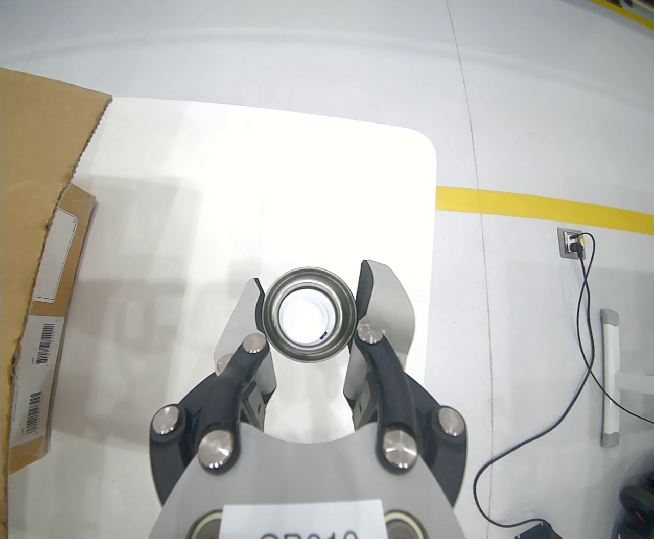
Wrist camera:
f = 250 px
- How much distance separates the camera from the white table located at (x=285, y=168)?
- 23.0 centimeters.
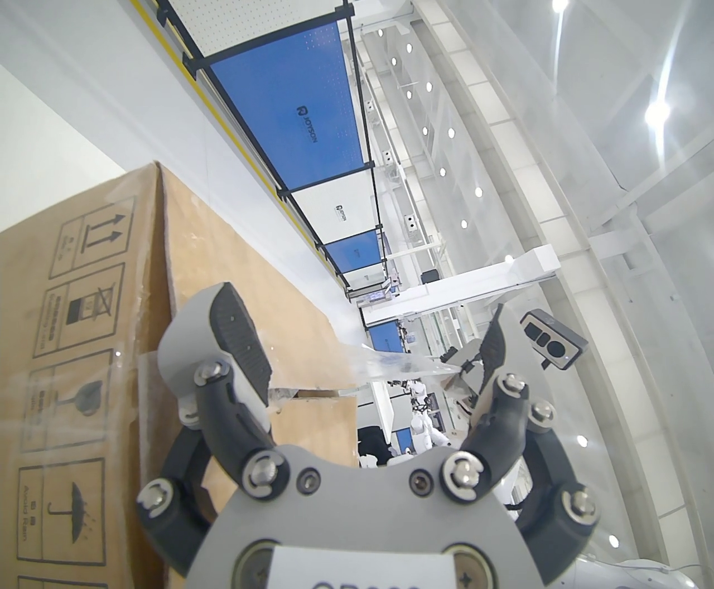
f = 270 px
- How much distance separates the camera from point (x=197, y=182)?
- 148.7 centimeters.
